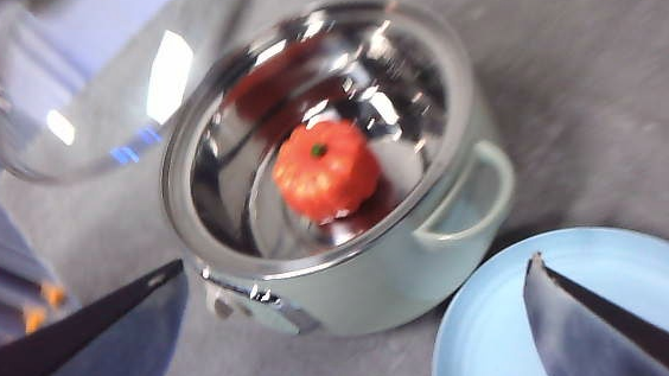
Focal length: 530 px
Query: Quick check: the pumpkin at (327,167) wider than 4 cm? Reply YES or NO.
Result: YES
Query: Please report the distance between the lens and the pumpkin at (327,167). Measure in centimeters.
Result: 38.8 cm
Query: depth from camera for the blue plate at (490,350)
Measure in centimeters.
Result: 37.3 cm
